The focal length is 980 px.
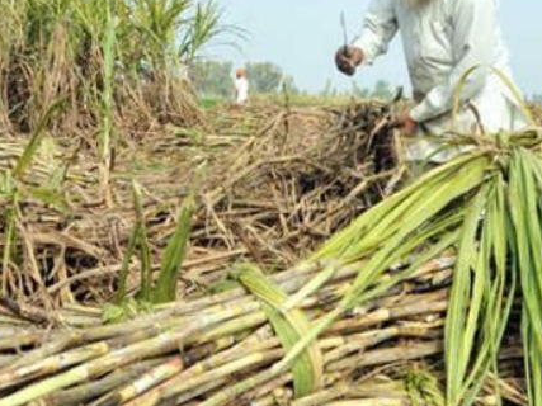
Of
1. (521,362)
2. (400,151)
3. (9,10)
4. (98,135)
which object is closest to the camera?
(521,362)

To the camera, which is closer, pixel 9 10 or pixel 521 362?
pixel 521 362

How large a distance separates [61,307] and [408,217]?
25.8 inches

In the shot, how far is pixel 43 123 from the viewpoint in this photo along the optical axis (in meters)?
1.93

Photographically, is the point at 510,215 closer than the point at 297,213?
Yes

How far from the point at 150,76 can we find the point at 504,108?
2.77 meters

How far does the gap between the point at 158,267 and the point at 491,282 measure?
2.44ft

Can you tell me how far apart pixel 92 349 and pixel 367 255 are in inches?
20.8

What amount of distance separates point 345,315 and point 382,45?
2574mm

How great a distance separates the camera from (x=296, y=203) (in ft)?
8.53

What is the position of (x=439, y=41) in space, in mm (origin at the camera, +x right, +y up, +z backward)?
(673, 646, -3865)

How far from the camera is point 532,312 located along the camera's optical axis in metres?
1.61

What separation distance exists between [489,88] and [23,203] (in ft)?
6.81

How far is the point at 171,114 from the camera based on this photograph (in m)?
5.72

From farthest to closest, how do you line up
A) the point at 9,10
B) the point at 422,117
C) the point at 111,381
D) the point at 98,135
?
1. the point at 9,10
2. the point at 98,135
3. the point at 422,117
4. the point at 111,381

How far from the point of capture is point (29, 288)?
1941 mm

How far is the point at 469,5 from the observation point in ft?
12.0

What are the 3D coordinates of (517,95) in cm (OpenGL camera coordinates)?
(51, 22, -198)

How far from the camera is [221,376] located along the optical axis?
59.4 inches

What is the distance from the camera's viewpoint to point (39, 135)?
196 cm

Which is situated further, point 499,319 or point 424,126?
point 424,126

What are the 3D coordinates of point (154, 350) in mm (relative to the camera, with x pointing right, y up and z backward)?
(-175, -222, -1504)

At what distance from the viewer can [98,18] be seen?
5.47 meters
